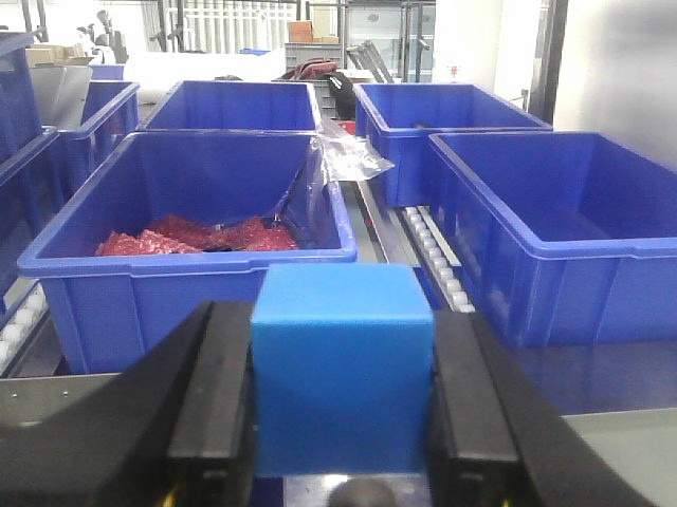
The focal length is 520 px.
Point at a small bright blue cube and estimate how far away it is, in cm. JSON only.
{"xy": [343, 364], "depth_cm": 9.6}
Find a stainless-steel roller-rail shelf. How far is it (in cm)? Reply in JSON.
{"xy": [437, 260], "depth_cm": 88.3}
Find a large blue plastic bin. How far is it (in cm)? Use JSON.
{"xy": [190, 268], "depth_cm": 54.3}
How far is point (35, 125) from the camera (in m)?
0.89
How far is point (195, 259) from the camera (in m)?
0.55
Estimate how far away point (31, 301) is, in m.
0.79
